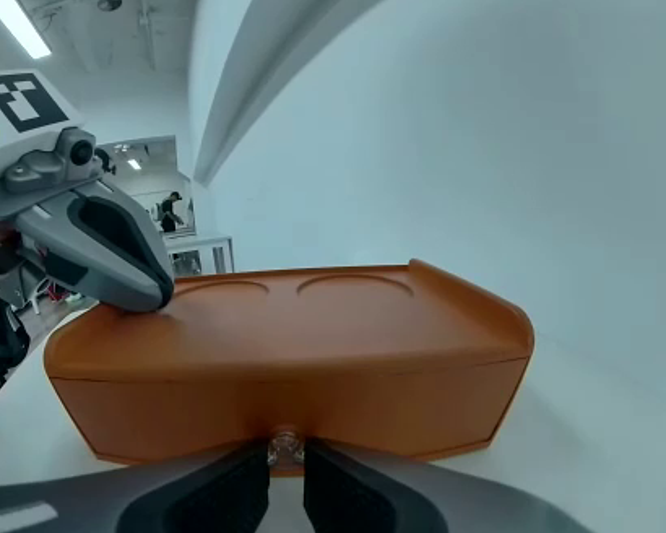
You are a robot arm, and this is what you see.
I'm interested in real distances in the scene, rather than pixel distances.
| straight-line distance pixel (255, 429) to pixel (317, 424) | 0.030 metres. |
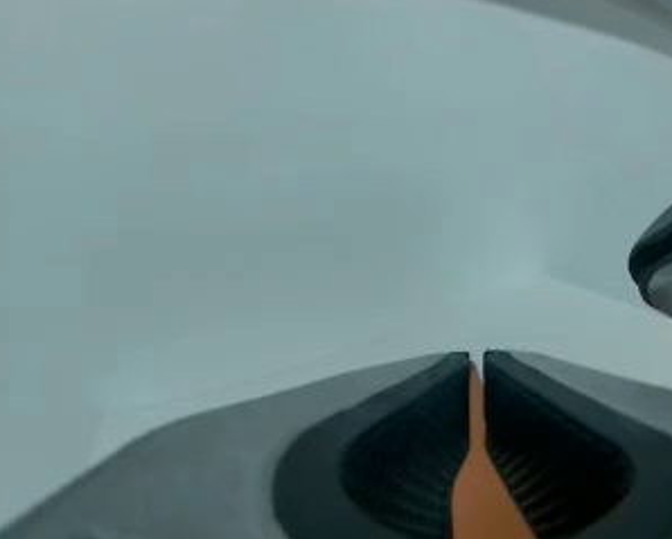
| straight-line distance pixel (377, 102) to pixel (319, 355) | 0.394 metres. |
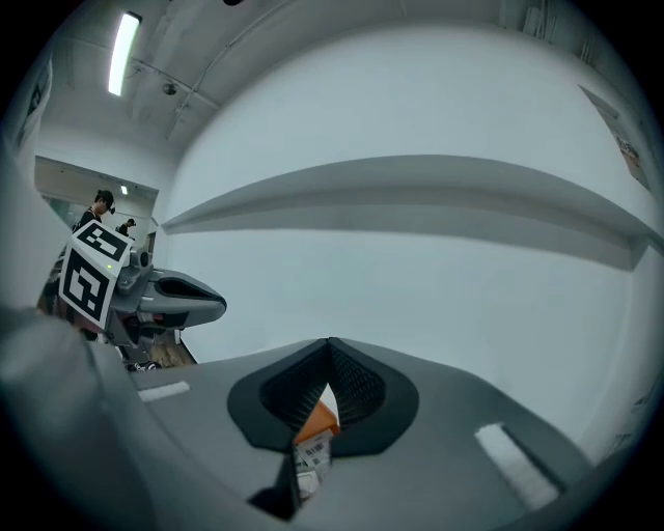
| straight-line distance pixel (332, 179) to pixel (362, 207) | 0.136 metres. |
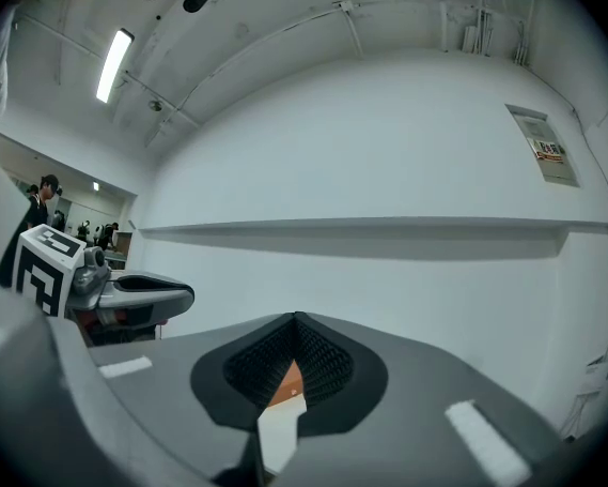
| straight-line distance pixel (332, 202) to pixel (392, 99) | 0.706 metres. |
